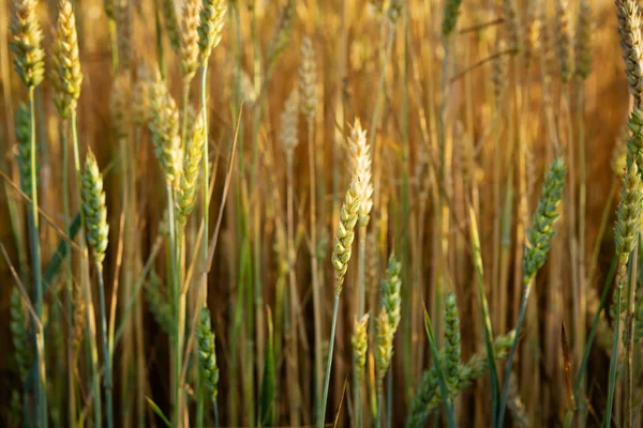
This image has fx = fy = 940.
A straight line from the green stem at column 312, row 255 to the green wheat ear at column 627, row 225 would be eleven inches long.
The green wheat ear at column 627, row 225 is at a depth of twenty-three inches.
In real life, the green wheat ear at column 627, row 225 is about four inches long.
